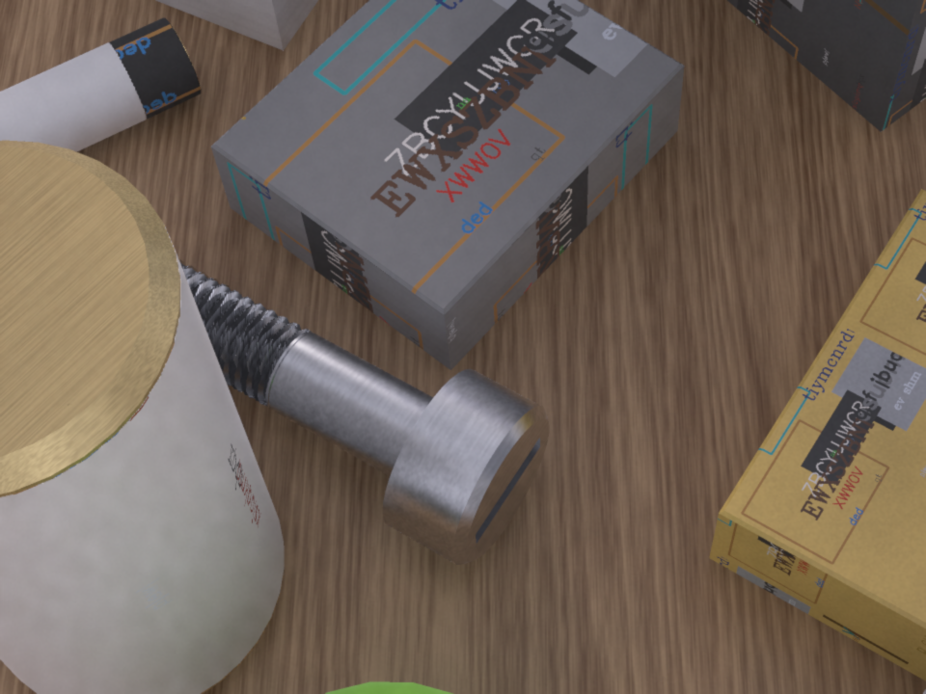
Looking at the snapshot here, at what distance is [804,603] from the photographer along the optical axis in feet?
1.16

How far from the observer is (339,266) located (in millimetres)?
391

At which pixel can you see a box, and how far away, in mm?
[449, 153], 386 mm

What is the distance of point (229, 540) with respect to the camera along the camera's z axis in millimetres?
317

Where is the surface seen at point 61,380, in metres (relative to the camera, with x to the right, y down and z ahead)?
(-0.061, 0.005, 0.255)

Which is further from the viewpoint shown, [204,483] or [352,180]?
[352,180]

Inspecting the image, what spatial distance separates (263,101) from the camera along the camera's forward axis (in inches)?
15.58

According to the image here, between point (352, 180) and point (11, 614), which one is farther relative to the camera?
point (352, 180)

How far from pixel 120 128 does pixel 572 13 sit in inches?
4.56

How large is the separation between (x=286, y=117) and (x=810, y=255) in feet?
0.42

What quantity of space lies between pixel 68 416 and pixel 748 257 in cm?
19.8

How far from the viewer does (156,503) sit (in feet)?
0.92

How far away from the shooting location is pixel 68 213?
270 millimetres

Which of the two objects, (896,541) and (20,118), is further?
(20,118)

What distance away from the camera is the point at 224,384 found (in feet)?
1.00

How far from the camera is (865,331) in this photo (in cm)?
36.0

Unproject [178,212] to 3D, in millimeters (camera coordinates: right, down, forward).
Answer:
(-70, -33, 415)

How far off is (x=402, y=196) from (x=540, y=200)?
0.03 metres
